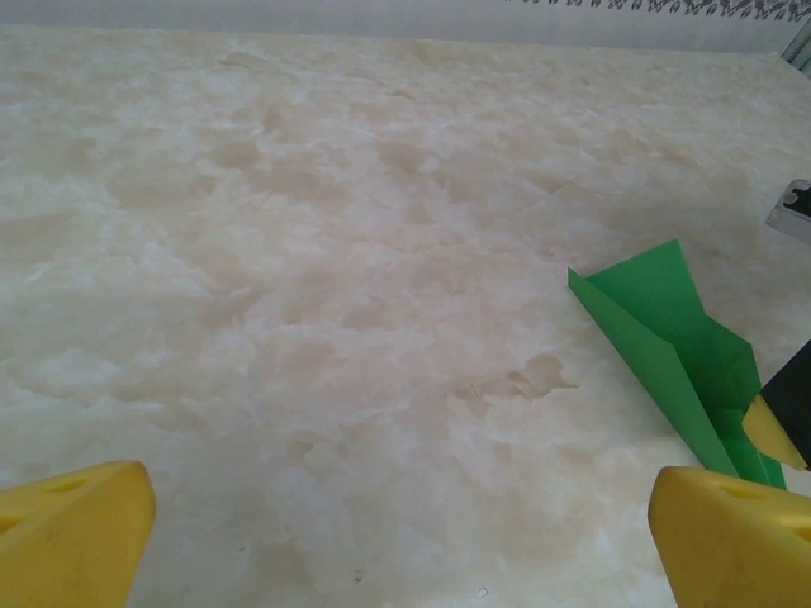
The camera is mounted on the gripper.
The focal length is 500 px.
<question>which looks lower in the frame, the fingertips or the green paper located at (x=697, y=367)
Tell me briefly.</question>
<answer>The fingertips are lower in the frame.</answer>
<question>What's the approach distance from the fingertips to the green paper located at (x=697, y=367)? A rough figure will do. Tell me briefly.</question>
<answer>Approx. 19 cm.</answer>
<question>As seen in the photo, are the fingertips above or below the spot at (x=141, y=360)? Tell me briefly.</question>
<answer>The fingertips appear below the spot at (x=141, y=360) in the photo.</answer>
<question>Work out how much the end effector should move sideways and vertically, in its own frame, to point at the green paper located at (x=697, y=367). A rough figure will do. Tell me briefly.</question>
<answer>It's 18 cm to the right and 10 cm down.</answer>
